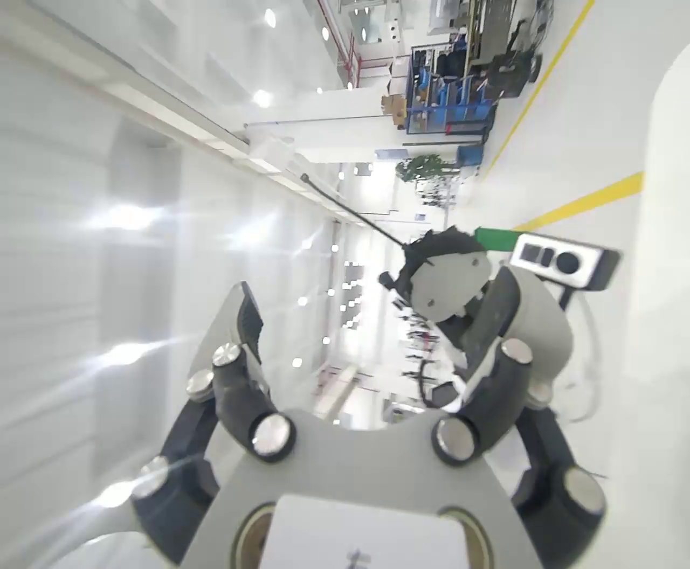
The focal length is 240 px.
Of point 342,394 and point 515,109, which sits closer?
point 515,109

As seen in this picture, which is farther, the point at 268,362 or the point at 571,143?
the point at 268,362

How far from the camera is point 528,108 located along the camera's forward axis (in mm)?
2696

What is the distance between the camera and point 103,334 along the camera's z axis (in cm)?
313.3

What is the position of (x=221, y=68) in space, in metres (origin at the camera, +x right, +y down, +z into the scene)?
(-2.554, -3.514, 4.271)

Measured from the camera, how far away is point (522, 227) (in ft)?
8.19

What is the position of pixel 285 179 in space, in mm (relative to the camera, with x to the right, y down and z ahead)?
(-1822, -1975, 5471)

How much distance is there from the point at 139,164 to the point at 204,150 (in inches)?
35.78

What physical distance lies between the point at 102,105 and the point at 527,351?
180.06 inches

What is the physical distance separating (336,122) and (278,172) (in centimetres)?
149.6

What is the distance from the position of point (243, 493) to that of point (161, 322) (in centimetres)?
475.5

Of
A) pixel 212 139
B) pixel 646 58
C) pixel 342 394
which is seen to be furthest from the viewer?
pixel 342 394

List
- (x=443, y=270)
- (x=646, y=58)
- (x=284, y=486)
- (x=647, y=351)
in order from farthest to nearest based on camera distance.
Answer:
1. (x=646, y=58)
2. (x=647, y=351)
3. (x=443, y=270)
4. (x=284, y=486)

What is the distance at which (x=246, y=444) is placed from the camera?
0.209 feet

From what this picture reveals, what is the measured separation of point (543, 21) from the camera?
246.8cm

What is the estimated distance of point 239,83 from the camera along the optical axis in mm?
4617

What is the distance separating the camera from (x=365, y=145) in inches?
180.28

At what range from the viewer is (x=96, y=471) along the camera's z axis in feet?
10.43

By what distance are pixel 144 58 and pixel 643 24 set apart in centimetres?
494.9

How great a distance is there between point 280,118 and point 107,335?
4232 millimetres

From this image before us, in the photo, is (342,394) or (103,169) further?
(342,394)

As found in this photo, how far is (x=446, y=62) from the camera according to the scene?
151.99 inches

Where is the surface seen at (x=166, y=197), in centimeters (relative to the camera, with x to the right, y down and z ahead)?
(-304.5, -105.2, 367.9)
